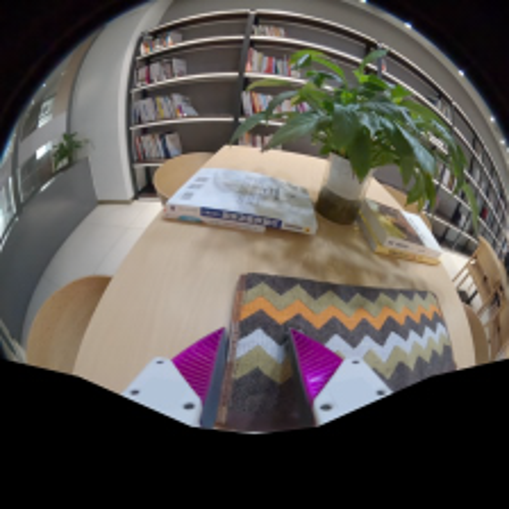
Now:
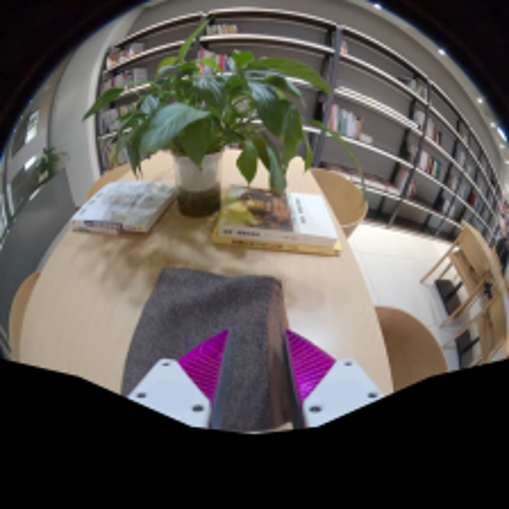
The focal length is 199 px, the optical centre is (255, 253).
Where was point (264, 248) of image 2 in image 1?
[406, 258]
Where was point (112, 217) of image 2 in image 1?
[257, 209]
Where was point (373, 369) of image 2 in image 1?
[467, 338]
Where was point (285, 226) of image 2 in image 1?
[418, 241]
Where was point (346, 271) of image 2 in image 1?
[445, 277]
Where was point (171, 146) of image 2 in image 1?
[343, 149]
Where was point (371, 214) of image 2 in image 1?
hidden
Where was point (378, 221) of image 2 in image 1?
hidden
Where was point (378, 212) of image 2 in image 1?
hidden
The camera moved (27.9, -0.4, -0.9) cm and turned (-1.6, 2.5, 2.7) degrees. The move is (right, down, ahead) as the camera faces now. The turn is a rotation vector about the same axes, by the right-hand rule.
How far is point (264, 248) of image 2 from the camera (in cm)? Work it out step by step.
Same point in image 1: (406, 258)
Lens distortion: too large to triangulate
Estimated depth ~ 34.0 cm
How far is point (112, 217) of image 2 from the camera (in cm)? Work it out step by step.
Same point in image 1: (257, 209)
Lens distortion: too large to triangulate
Estimated depth ~ 32.3 cm
